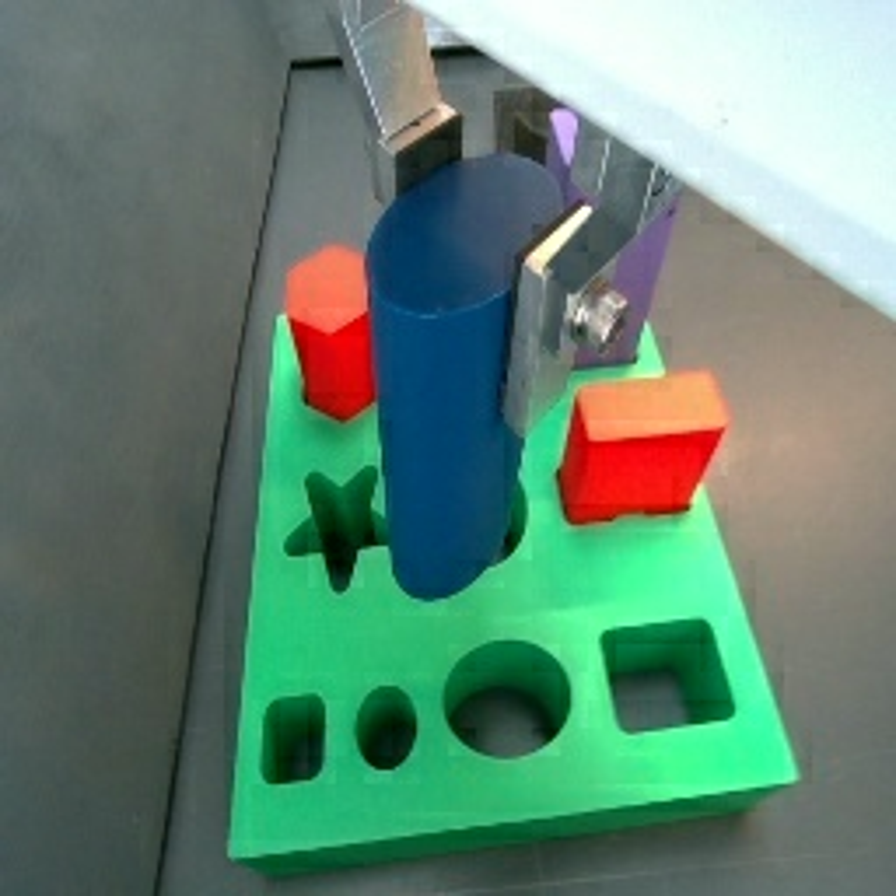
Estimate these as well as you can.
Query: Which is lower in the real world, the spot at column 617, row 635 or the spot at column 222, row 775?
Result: spot at column 222, row 775
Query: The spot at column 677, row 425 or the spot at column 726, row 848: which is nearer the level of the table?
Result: spot at column 726, row 848
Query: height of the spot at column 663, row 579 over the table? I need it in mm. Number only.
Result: 51
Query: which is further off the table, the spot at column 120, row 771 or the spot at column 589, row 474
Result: spot at column 589, row 474
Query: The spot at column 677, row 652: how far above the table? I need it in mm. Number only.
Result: 19
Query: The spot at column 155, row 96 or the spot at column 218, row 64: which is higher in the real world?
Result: spot at column 155, row 96
